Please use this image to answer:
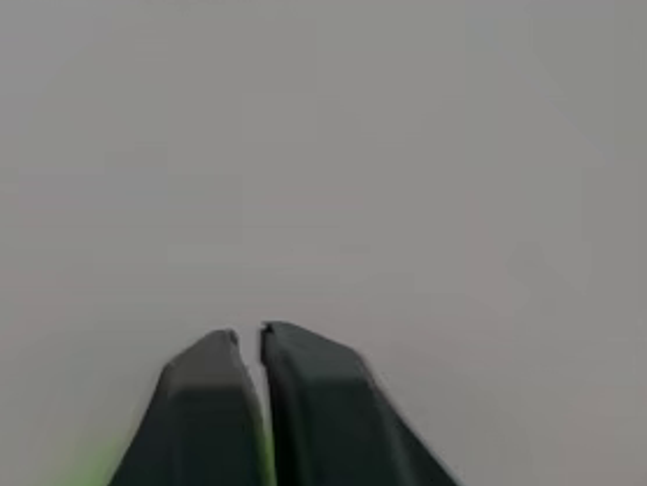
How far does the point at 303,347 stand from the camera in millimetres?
89

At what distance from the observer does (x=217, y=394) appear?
80mm

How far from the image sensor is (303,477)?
0.071 m

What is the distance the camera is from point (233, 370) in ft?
0.279

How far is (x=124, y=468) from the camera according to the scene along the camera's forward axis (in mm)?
74

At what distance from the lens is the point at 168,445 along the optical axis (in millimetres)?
74
